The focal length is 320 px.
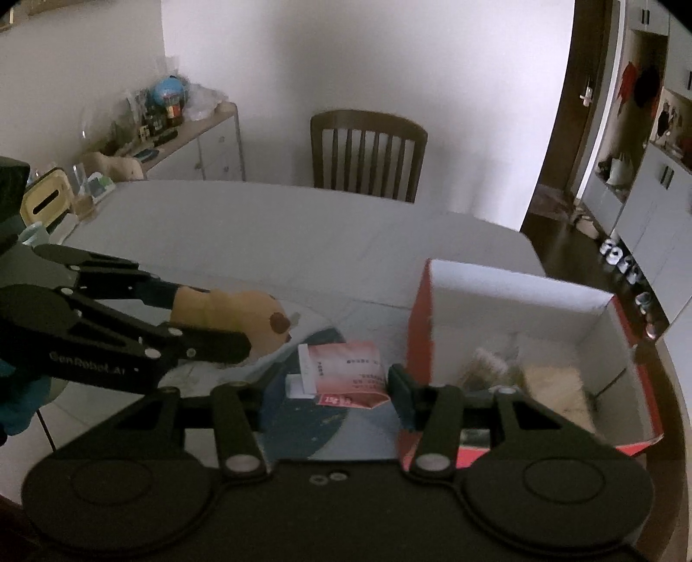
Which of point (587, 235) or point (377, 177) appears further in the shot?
point (587, 235)

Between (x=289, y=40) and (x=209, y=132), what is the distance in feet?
1.38

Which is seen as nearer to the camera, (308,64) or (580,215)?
(308,64)

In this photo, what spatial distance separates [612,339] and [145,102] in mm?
1388

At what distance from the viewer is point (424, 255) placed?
1.628ft

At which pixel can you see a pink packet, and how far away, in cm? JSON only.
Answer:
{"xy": [346, 372], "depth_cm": 12.8}

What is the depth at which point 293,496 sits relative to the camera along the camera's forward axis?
0.05 meters

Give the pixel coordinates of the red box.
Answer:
(418,328)

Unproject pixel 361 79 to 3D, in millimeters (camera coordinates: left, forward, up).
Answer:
(-47, 889, 743)

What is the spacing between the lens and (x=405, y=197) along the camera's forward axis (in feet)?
3.66

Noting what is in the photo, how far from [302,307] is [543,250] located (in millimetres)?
1841

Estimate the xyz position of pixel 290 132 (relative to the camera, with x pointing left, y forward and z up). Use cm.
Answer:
(21.1, 105.7, 62.8)

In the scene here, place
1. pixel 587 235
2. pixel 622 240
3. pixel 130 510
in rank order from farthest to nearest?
pixel 587 235 > pixel 622 240 > pixel 130 510

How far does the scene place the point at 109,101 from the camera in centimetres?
67.0

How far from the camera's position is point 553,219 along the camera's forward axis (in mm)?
1997

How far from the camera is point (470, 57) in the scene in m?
0.77

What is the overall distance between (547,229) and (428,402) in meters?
2.32

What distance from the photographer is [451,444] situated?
6.5 cm

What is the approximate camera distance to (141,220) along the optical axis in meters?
0.53
